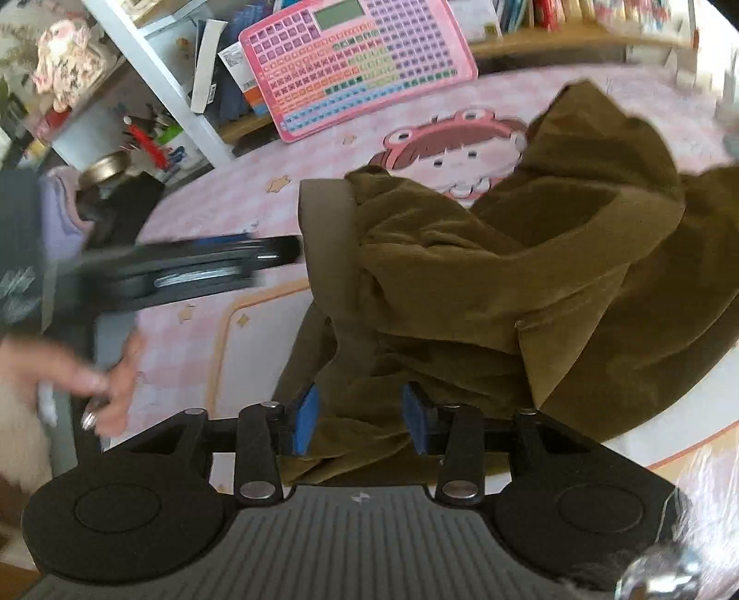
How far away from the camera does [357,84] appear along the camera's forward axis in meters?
0.423

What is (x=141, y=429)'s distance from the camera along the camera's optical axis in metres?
0.285

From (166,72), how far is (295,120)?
0.821 ft

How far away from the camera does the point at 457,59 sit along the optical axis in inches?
15.13

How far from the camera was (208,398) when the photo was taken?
0.271 metres

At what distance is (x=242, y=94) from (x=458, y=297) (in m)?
0.602

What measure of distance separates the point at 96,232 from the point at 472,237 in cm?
66.5

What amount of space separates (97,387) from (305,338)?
0.154 metres

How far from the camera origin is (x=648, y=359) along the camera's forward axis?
5.50 inches

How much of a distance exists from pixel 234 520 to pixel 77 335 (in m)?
0.139

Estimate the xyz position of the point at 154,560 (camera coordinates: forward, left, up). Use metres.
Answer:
(0.033, 0.030, -0.037)

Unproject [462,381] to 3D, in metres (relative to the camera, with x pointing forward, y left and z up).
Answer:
(0.159, -0.051, -0.036)

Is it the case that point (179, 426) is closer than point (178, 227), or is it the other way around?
point (179, 426)

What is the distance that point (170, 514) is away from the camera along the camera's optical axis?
44mm

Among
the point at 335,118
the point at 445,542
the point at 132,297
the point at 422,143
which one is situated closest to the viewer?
the point at 445,542

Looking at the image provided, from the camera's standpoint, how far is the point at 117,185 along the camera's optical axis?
62.6 centimetres

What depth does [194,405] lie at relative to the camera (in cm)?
27.3

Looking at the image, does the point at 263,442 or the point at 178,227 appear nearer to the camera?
the point at 263,442

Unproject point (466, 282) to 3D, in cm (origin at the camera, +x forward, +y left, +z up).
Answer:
(14.0, -4.6, 1.0)

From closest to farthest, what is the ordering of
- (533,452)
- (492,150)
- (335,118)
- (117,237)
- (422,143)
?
1. (533,452)
2. (492,150)
3. (422,143)
4. (335,118)
5. (117,237)

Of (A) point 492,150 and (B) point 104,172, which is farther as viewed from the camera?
(B) point 104,172

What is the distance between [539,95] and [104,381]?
0.511m

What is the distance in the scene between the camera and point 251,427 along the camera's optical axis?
7.9 centimetres
